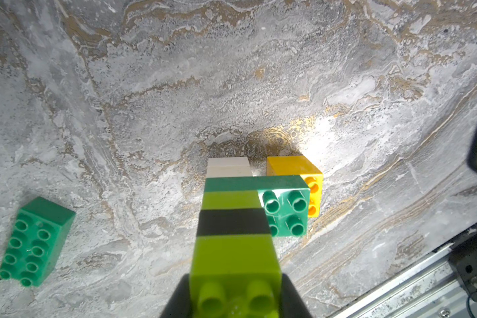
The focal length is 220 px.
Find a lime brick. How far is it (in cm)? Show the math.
Position in the image: (43, 221)
Opposite edges: (19, 280), (51, 201)
Span in pixels = √((51 - 19)² + (280 - 201)²) = 85 px
Physical span ≈ 6.6 cm
Distance = focal length × physical span / span in pixels = 220 × 6.6 / 85 = 17.1 cm
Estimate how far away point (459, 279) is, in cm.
22.8
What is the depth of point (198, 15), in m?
0.14
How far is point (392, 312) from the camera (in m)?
0.24
